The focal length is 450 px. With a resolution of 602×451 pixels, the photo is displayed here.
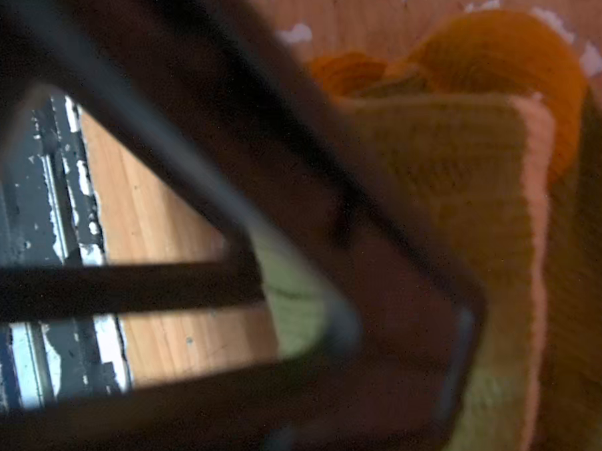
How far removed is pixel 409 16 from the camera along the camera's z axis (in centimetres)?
9.7

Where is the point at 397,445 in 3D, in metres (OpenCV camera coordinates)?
(0.010, 0.020, 0.044)

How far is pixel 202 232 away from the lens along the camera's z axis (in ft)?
0.445

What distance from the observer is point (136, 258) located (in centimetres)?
15.2

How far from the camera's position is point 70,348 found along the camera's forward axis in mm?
180

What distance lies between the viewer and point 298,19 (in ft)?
0.371

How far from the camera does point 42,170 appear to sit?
180 millimetres

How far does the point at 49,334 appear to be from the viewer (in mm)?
185

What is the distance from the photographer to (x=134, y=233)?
15.1cm

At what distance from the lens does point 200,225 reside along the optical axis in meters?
0.136
